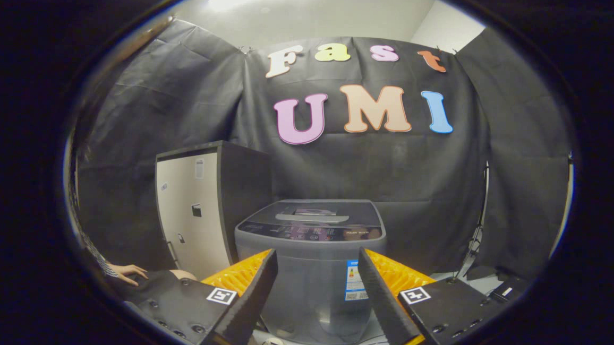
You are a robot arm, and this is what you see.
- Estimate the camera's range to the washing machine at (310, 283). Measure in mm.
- 318 millimetres
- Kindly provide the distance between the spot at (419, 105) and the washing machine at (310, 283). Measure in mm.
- 990 millimetres
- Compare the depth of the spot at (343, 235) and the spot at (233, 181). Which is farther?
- the spot at (233, 181)
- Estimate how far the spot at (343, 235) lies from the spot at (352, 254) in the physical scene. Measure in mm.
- 54 millimetres
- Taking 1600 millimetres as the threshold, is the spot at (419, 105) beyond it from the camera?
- no
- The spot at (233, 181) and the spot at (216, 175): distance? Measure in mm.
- 58 millimetres
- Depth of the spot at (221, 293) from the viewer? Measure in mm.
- 61 millimetres
